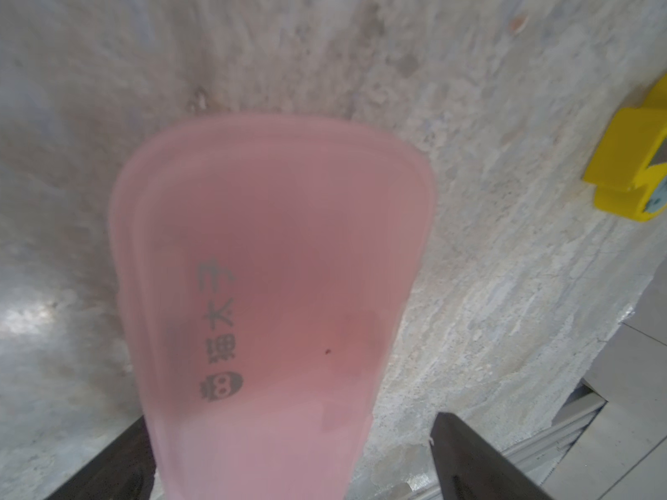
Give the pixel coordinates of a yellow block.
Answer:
[653, 159]

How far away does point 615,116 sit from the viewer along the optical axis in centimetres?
12.1

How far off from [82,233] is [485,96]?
0.379 ft

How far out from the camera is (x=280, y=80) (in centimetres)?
6.5

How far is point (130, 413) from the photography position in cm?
8.3

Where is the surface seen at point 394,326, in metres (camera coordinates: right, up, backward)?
(0.025, -0.031, -0.123)

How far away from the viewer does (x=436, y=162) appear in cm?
9.6

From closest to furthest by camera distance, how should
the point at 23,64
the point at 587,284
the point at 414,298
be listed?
the point at 23,64
the point at 414,298
the point at 587,284

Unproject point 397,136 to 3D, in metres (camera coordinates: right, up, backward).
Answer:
(0.018, 0.030, -0.085)

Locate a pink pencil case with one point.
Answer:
(272,259)

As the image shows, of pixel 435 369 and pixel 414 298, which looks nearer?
pixel 414 298

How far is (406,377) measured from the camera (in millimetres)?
147

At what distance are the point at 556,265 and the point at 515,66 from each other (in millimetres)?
107

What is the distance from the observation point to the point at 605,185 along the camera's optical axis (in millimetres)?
123

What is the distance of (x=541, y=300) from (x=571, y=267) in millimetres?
21

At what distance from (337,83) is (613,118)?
0.114m

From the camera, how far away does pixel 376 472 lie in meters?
0.184

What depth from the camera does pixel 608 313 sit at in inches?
8.69

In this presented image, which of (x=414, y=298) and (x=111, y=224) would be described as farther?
(x=414, y=298)
